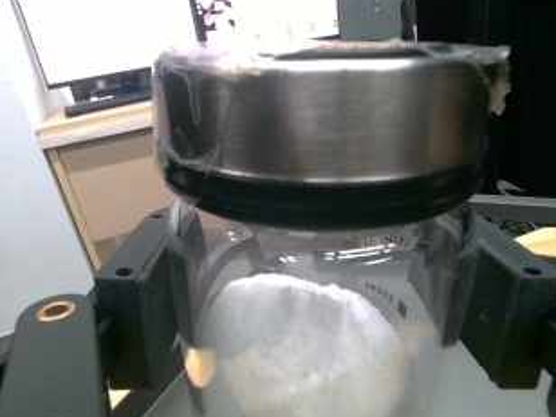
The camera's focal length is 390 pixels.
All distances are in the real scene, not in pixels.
how far the spot at x=76, y=203 from the spot at x=44, y=244
Reply in plain English.
I'd say 16.2 cm.
What distance is the spot at x=533, y=150 from the camera at? Reply in plain English.
About 138.3 cm from the camera.
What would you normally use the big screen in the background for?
Displaying images from a computer
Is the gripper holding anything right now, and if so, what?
A clear jar with a metal lid
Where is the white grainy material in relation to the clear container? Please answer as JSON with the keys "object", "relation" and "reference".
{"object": "white grainy material", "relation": "in", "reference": "clear container"}
Compute the norm of the vector from the metal lid at pixel x=325, y=127 to the spot at x=309, y=242. Reply in plain English.
The distance is about 1.8 cm.
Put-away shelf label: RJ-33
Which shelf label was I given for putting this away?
RJ-33
